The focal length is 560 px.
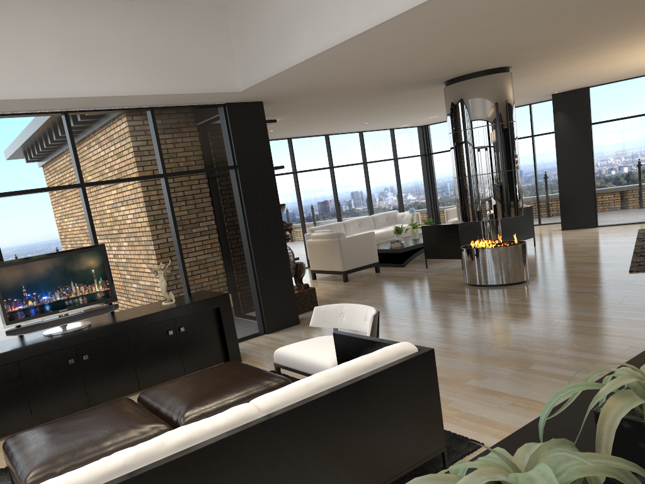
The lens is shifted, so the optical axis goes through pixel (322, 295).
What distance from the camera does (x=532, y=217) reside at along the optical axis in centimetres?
999

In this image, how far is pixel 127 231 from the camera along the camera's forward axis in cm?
582

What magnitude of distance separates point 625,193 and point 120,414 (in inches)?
422

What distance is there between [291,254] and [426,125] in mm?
7698

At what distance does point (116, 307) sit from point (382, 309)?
3.29 m

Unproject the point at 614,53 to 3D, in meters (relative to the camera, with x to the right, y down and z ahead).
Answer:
(3.77, -3.12, 7.19)

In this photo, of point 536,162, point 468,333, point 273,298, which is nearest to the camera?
point 468,333

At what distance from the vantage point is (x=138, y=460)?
2052 millimetres

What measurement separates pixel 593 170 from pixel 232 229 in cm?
804

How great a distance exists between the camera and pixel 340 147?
487 inches

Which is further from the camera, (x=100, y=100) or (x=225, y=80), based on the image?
(x=225, y=80)

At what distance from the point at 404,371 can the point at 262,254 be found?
4.17 meters

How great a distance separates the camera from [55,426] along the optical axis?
339 centimetres

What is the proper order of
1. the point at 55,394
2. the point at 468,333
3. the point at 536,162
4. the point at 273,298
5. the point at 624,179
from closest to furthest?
the point at 55,394
the point at 468,333
the point at 273,298
the point at 624,179
the point at 536,162

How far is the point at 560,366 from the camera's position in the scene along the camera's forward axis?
4356mm

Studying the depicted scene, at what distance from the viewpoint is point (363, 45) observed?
4630mm

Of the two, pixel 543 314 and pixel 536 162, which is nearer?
pixel 543 314

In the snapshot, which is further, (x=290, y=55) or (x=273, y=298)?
(x=273, y=298)

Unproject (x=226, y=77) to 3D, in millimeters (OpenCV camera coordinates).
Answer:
(-980, -2224, 5673)

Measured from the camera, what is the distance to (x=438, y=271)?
920 cm

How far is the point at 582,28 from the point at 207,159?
4.05 m

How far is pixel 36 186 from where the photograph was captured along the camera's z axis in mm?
5296

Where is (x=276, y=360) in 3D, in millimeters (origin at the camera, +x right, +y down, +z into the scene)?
(-375, 526, 4509)
